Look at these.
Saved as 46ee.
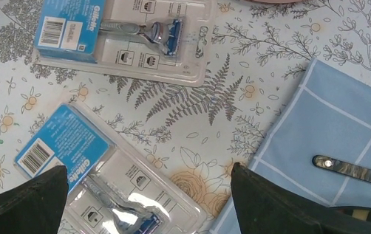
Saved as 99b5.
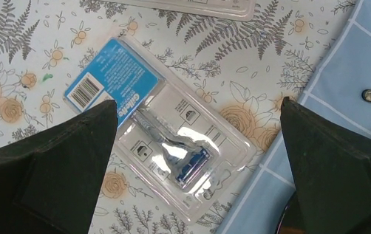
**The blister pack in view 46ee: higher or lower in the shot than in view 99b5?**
lower

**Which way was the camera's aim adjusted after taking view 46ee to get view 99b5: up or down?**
down

